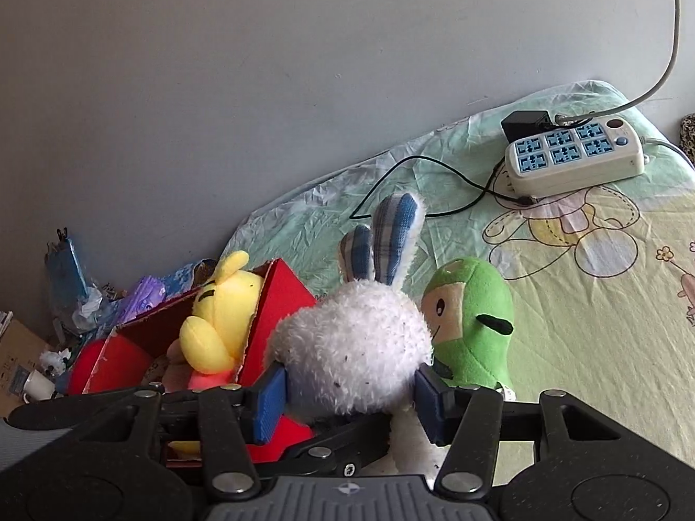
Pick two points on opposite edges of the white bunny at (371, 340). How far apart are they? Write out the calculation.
Actual span ≈ 6.2 cm
Edges: (267, 349), (430, 335)
Span in the image = sqrt((430 - 267)^2 + (349 - 335)^2) = 164 px
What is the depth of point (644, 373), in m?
0.225
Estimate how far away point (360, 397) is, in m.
0.125
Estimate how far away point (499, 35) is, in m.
0.512
